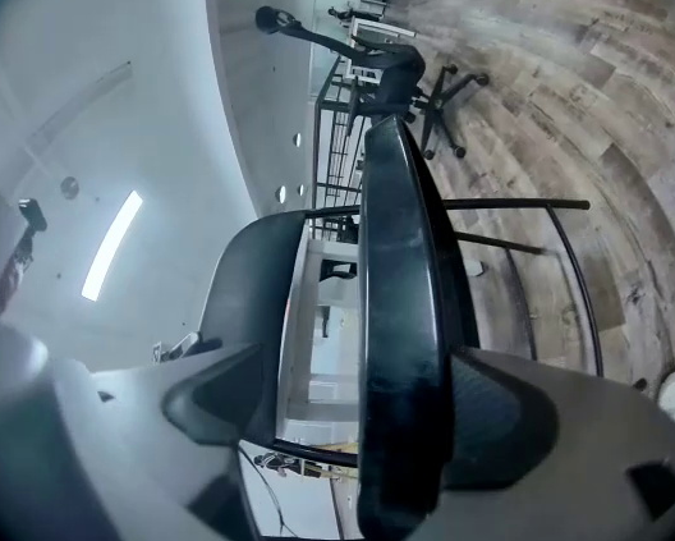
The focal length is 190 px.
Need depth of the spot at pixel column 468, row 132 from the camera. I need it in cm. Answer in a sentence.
The spot at pixel column 468, row 132 appears at a camera distance of 75.7 centimetres.
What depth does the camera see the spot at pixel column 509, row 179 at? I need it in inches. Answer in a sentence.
The distance from the camera to the spot at pixel column 509, row 179 is 21.8 inches.
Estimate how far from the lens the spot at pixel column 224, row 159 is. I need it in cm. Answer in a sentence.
Seen from the camera, the spot at pixel column 224, row 159 lies at a depth of 258.1 centimetres.
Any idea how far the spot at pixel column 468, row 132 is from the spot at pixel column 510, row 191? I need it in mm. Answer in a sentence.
The 3D distance between the spot at pixel column 468, row 132 and the spot at pixel column 510, row 191 comes to 477 millimetres.
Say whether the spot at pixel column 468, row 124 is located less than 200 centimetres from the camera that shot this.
Yes.
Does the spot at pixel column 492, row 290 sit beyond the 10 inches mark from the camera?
Yes.
